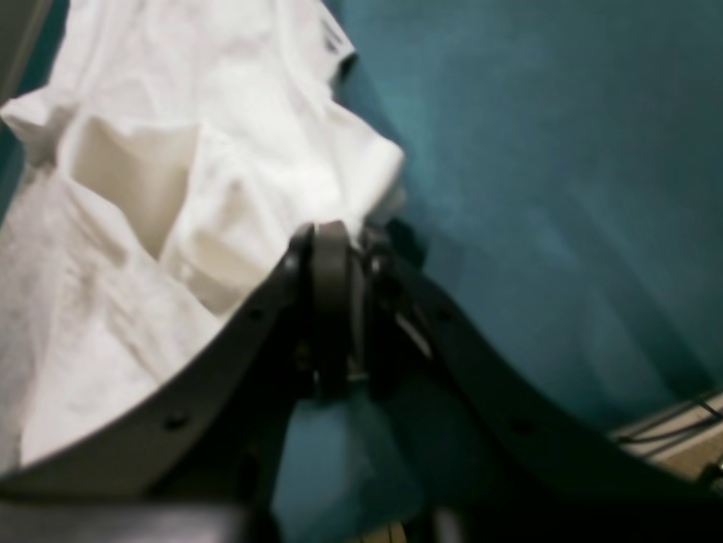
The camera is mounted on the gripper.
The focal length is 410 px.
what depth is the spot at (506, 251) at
The camera sees the spot at (506, 251) at a depth of 11.4 centimeters.
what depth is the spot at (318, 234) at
The camera sees the spot at (318, 234) at a depth of 10.3 centimeters.
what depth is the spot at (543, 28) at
The camera sees the spot at (543, 28) at a depth of 11.7 centimeters.
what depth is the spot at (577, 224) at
The camera sees the spot at (577, 224) at a depth of 10.5 centimeters.
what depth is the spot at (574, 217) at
The camera sees the spot at (574, 217) at a depth of 10.5 centimeters.
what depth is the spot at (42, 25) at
The camera sees the spot at (42, 25) at a depth of 49.9 centimeters.
